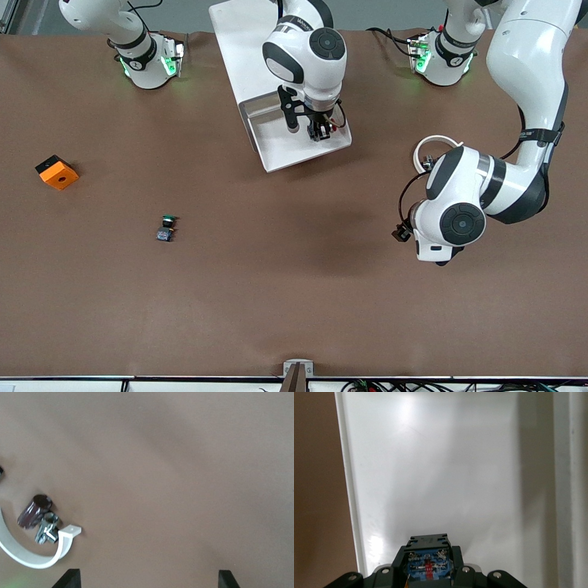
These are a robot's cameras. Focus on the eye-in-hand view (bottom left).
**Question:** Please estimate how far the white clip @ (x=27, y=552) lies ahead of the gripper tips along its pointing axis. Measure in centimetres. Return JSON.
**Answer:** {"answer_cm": 25.6}

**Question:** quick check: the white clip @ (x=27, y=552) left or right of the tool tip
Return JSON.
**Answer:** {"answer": "left"}

